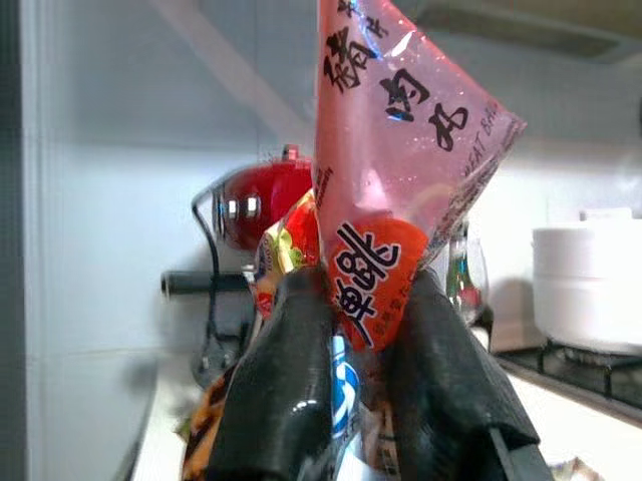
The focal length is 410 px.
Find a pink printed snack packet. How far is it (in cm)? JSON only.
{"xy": [413, 137], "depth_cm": 6.3}
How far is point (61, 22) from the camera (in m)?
0.498
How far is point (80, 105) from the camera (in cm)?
50.5
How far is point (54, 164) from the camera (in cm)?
49.5
